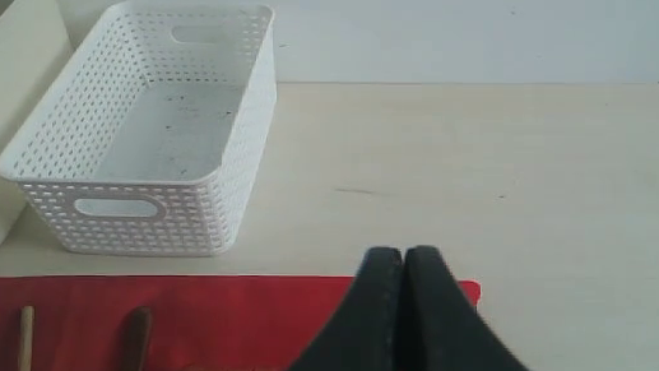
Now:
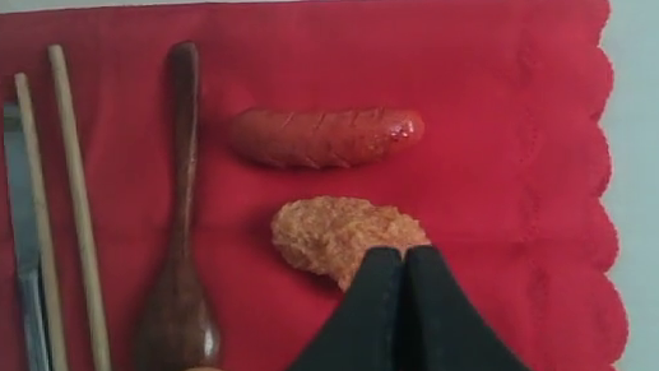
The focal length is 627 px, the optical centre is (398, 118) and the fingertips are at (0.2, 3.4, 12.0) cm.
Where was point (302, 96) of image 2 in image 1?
[237, 354]
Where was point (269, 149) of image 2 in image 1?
out of view
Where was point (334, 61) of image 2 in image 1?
[267, 325]
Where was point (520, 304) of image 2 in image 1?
out of view
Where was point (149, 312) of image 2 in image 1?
out of view
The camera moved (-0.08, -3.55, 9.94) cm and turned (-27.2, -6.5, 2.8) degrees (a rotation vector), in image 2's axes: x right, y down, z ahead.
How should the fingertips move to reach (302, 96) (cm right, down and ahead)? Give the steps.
Match in image 1: (237, 354)
Lens distortion: small
Corrected for the turn = (237, 354) rotated by (27.2, 6.5, -2.8) degrees = (323, 49)
Parallax in y = 49 - 96 = -47 px
Pixels from centre = 49 - 118 = -69 px
Depth = (focal length * move down - pixels from centre * move ahead) / parallax = (627 * (-3.55) - (-69) * 9.94) / (-47) = (-2225.85 - (-685.86)) / (-47) = -1539.99 / (-47) = 32.8 cm
Right of the camera = (x - centre x) * depth / focal length = (302 - 398) * 32.8 / 627 = -5.0 cm
Down from the camera = (y - centre y) * depth / focal length = (96 - 118) * 32.8 / 627 = -1.2 cm
From the fingertips = (right, down, depth) - fingertips = (-5.0, -1.2, 32.8) - (0.2, 3.4, 12.0) = (-5.2, -4.6, 20.8) cm
Between the fingers? no
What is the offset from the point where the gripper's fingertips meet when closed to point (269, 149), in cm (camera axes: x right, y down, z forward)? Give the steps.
Match in image 1: out of view, so can't triangulate
Estimated depth ~ 30.3 cm
Right of the camera = (x - centre x) * depth / focal length = (269 - 398) * 30.3 / 627 = -6.2 cm
Down from the camera = (y - centre y) * depth / focal length = (149 - 118) * 30.3 / 627 = 1.5 cm
From the fingertips = (right, down, depth) - fingertips = (-6.2, 1.5, 30.3) - (0.2, 3.4, 12.0) = (-6.4, -1.9, 18.3) cm
Between the fingers? no
